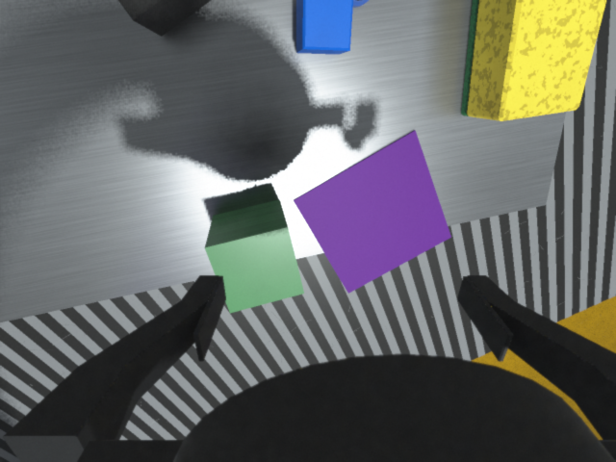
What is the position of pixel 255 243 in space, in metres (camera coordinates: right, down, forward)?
(-0.031, 0.007, 0.187)

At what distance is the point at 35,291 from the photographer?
0.228 m

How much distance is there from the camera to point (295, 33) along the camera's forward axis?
188 mm

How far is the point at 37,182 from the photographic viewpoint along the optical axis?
198 millimetres

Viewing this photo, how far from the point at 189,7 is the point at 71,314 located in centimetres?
23.2

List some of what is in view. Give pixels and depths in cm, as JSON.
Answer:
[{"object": "tile", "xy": [376, 213], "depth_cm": 24.8}, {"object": "block", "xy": [253, 255], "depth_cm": 19.0}, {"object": "sponge", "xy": [528, 57], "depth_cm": 17.9}, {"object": "cube", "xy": [323, 26], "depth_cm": 16.6}]

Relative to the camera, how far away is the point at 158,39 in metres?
0.178

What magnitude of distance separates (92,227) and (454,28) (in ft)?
0.910

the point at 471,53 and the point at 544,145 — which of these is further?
the point at 544,145

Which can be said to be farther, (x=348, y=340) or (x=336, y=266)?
(x=348, y=340)

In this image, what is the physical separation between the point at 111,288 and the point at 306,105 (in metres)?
0.198

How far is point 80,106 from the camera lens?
0.606 ft

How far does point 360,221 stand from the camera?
0.249 m

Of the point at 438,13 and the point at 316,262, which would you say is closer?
the point at 438,13

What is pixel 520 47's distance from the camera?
0.175 metres

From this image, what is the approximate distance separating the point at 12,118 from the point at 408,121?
248mm

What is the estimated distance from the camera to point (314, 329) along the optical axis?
292 millimetres

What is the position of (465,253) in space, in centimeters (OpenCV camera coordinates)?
(14.4, 2.1, 28.6)
